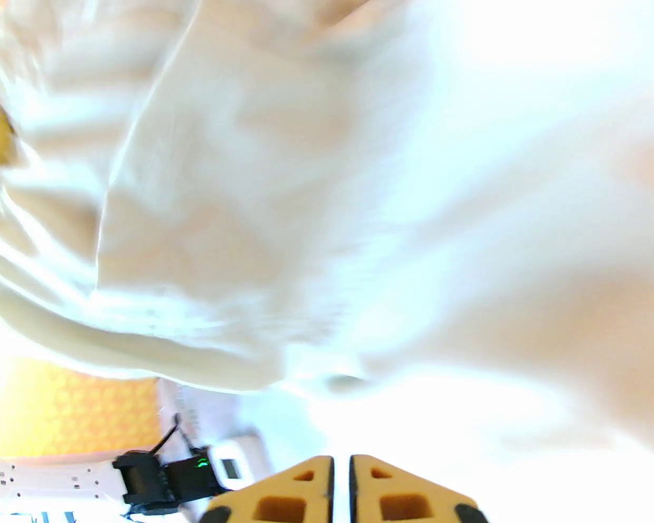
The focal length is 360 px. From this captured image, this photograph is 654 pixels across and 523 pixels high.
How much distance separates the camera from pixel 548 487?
0.10 meters

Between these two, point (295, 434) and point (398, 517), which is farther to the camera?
point (295, 434)

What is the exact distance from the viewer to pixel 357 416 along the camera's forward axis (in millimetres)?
193

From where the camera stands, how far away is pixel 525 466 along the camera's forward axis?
0.11 metres

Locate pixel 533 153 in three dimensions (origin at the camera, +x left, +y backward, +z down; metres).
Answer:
(-0.084, -0.122, -0.045)

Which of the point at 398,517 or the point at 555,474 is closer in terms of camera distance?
the point at 398,517

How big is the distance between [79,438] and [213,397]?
1.825ft

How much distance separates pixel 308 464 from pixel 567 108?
156 mm

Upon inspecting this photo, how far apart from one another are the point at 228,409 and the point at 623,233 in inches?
14.11

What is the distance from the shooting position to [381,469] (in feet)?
0.25

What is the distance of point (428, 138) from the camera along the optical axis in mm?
156

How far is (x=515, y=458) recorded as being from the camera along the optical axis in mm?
118

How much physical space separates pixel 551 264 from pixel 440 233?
54 millimetres

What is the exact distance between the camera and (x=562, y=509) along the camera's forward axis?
0.309ft

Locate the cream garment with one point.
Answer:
(329,203)

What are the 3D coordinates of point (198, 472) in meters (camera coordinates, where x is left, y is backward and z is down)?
(0.175, -0.389, 0.281)

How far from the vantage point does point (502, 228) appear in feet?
0.44

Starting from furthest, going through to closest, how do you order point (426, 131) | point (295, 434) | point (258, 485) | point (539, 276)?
point (295, 434)
point (426, 131)
point (539, 276)
point (258, 485)
